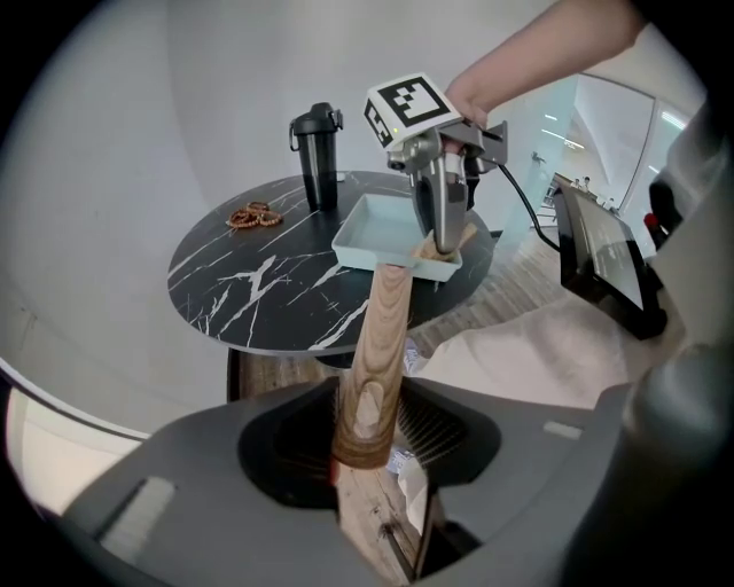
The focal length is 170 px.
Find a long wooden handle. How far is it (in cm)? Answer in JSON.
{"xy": [371, 388], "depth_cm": 9.3}
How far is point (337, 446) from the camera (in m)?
0.070
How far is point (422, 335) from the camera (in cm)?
92.8
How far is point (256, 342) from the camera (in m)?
0.162
